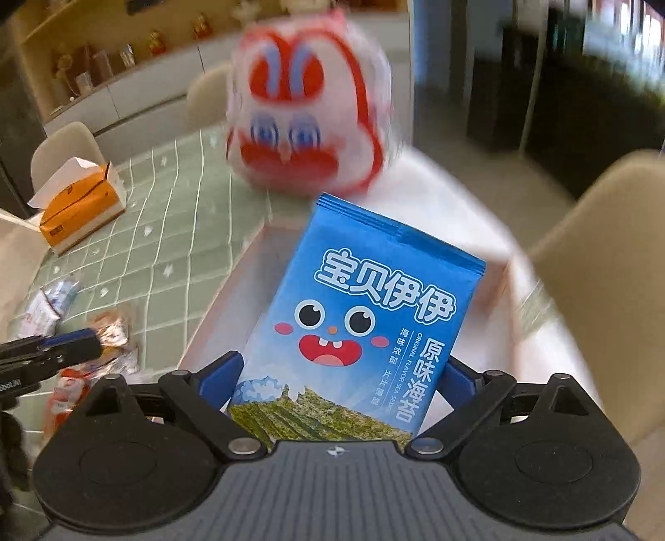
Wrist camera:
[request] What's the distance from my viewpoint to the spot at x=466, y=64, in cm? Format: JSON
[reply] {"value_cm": 202}
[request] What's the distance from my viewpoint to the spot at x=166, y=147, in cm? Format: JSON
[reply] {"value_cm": 51}
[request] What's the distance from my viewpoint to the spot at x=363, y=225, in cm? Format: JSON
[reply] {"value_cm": 12}
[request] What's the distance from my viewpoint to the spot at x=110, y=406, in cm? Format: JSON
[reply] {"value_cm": 7}
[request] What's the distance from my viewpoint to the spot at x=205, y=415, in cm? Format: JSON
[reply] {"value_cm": 6}
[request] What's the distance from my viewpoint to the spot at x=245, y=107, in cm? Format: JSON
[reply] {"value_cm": 33}
